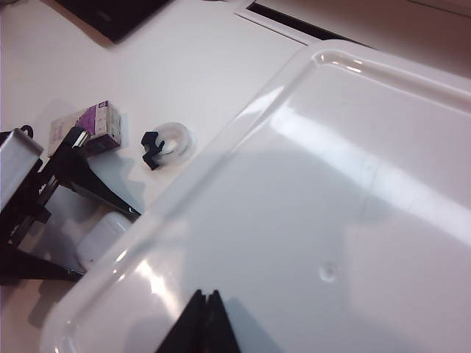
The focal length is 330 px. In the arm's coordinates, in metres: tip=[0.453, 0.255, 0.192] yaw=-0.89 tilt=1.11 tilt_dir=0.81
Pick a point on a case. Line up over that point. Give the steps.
Case: pixel (100, 241)
Where the gripper would land: (282, 349)
Gap right in the picture ≈ -0.163 m
Gap up in the picture ≈ 0.086 m
Picture right, in the arm's axes = (cos(yaw), sin(yaw)) = (cos(-0.89), sin(-0.89)) = (0.629, -0.777)
Picture up, in the arm's axes = (-sin(yaw), cos(yaw)) = (0.777, 0.629)
Move = gap right * picture right + gap up * picture up = -0.163 * (0.629, -0.777) + 0.086 * (0.777, 0.629) = (-0.036, 0.181) m
New position = tip + move = (0.453, 0.255) + (-0.036, 0.181) = (0.417, 0.436) m
Length of the move = sqrt((-0.036)^2 + 0.181^2) = 0.185 m
Lined up to begin with (within 0.02 m)? 0.185 >= 0.02, so no
